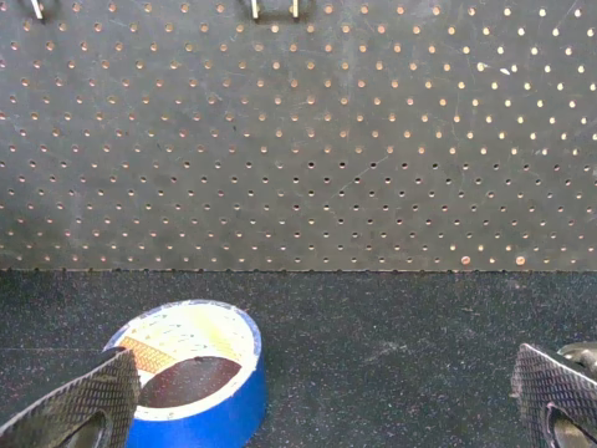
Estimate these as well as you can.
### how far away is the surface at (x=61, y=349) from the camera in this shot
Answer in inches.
~12.3 in

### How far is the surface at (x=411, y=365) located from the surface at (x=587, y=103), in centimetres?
~24.3 cm

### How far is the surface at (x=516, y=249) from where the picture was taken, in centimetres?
~35.9 cm

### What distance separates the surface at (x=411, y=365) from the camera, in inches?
~11.1 in

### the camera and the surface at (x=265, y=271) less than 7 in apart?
no

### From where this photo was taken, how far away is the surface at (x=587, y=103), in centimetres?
~30.2 cm

